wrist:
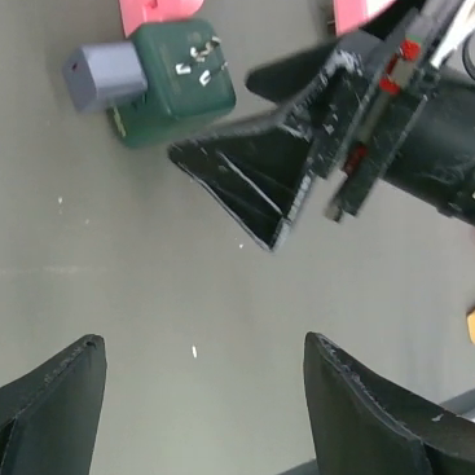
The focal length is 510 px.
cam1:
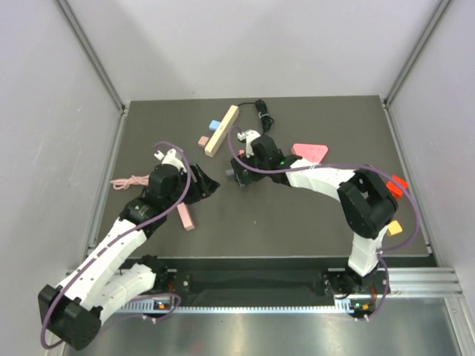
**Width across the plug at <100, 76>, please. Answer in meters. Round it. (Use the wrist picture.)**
0.04 meters

